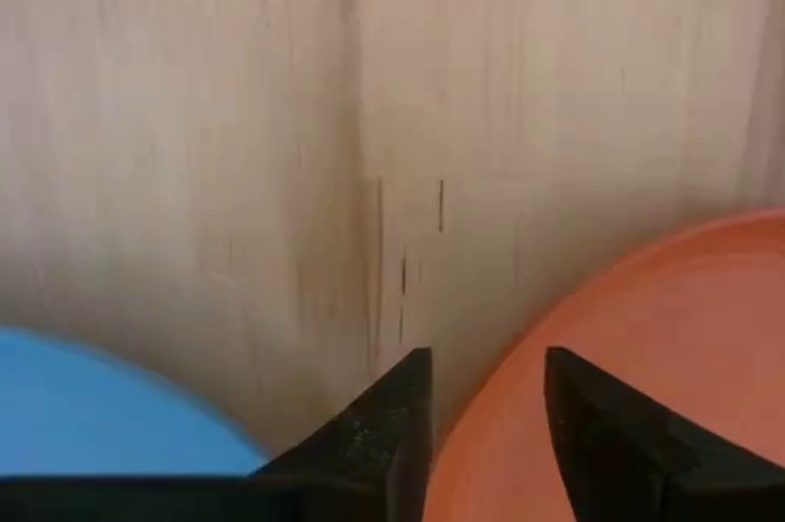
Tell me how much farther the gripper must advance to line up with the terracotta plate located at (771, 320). Roughly 5.6cm ahead of the tips.
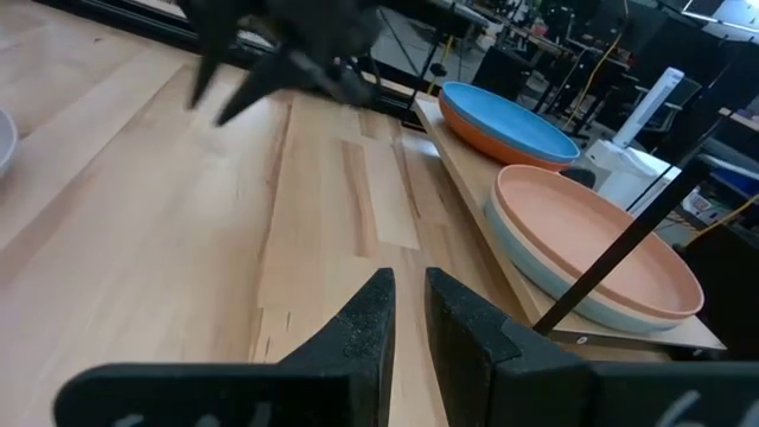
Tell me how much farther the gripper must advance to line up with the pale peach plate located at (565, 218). Roughly 26.0cm ahead of the tips.
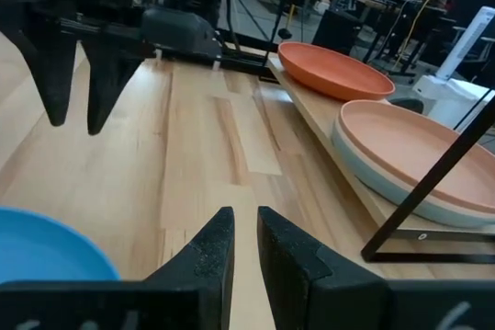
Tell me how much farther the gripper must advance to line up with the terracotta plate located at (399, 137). Roughly 25.8cm ahead of the tips.
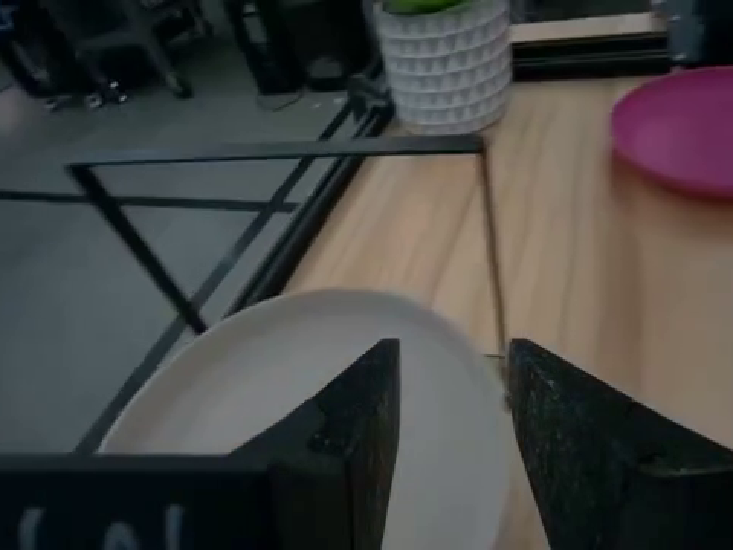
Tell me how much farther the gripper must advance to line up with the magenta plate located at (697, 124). Roughly 37.2cm ahead of the tips.
